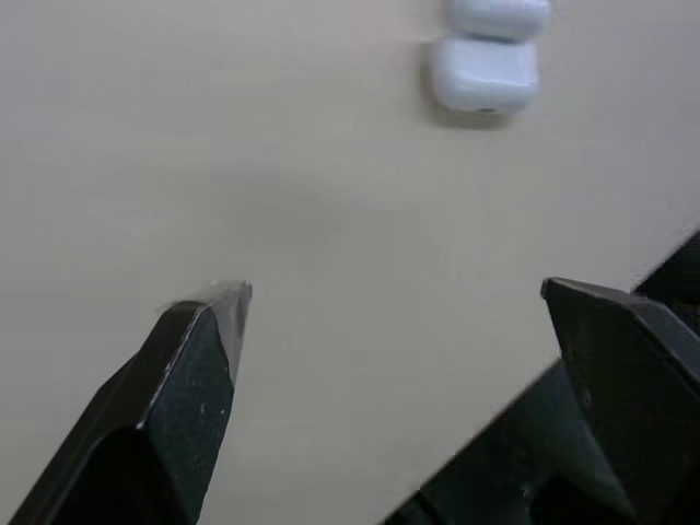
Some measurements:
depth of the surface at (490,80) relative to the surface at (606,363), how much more 11.5 cm
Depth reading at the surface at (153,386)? 6.0 cm
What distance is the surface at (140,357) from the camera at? 6.6 cm
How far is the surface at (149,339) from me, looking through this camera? 6.9 cm
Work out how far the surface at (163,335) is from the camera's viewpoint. 6.9 cm
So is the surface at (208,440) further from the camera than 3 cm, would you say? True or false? True
